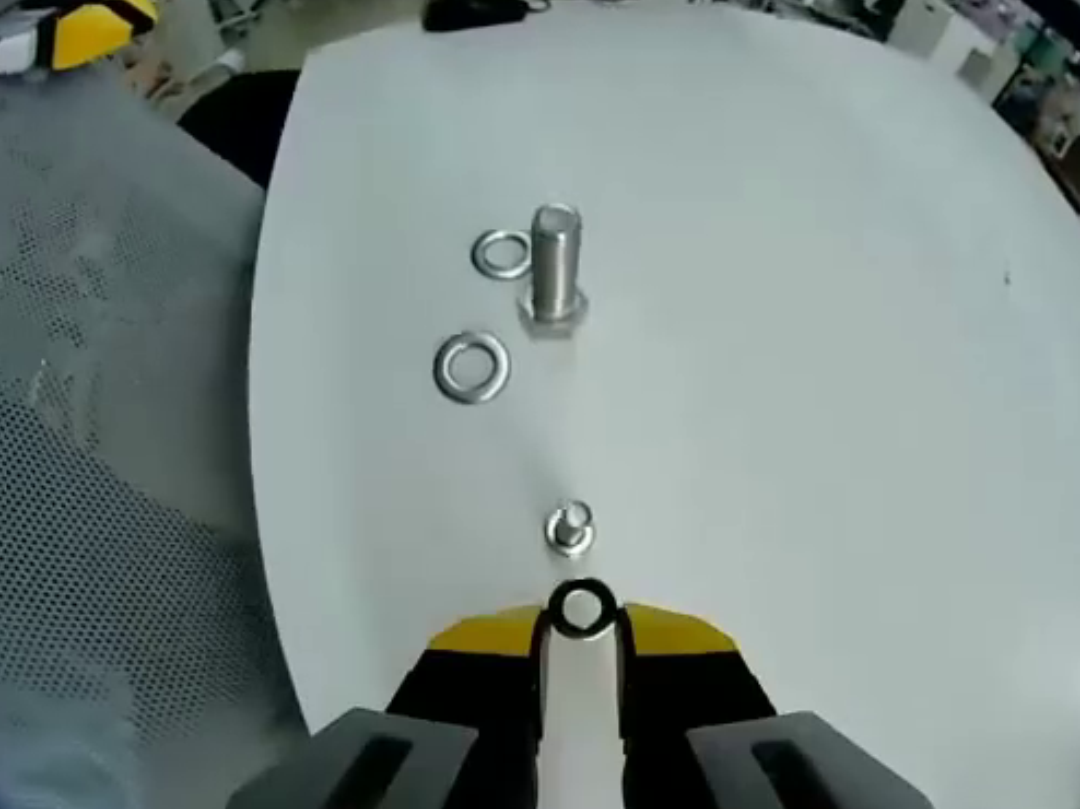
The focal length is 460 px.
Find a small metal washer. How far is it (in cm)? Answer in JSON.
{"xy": [471, 339], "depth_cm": 21.9}
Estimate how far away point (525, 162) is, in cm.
26.8
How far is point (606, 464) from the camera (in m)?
0.20
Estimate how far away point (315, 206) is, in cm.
25.5
